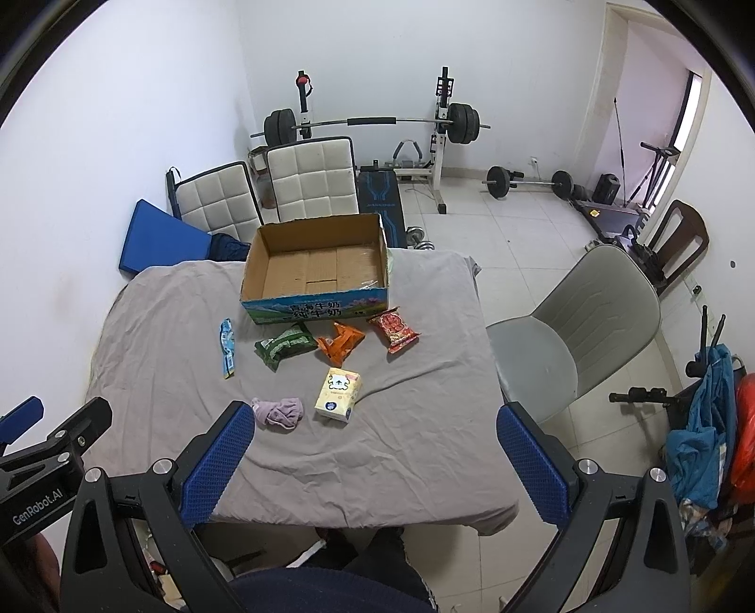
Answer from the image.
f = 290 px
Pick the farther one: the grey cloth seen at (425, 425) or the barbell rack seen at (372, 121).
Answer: barbell rack
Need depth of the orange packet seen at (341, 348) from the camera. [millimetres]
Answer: 601
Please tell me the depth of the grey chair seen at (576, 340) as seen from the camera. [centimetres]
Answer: 88.2
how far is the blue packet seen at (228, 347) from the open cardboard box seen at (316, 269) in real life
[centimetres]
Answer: 30.8
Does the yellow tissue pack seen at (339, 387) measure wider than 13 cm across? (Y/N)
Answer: N
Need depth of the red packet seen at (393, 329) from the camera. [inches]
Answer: 24.8
